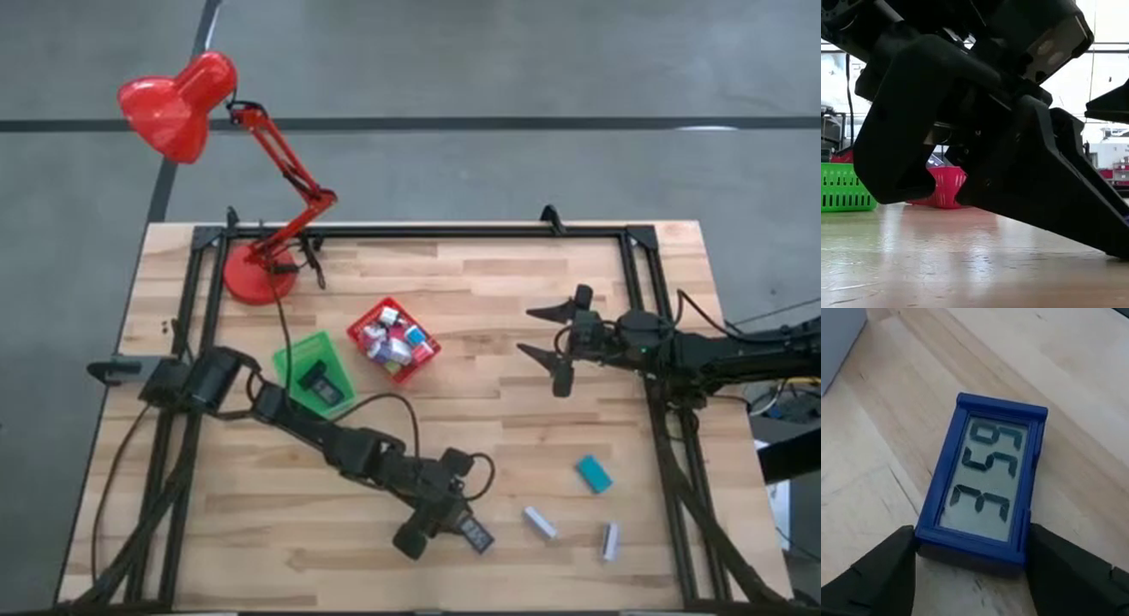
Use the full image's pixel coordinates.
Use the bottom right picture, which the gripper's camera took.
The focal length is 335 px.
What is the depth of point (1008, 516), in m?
0.10
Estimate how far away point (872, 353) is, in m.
0.17
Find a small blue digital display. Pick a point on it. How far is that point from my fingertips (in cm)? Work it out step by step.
Where the fingertips would meet: pixel (973, 537), depth: about 11.0 cm
Small blue digital display: pixel (986, 481), depth: about 11.1 cm
Ahead = object depth - fingertip depth = 11.1 - 11.0 = 0.1 cm
Right of the fingertips: about 0.4 cm
Down from the fingertips: about -1.8 cm
Distance = sqrt(ahead^2 + right^2 + down^2) = sqrt(0.1^2 + 0.4^2 + (-1.8)^2) = 1.8 cm
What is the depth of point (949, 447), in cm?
11.5
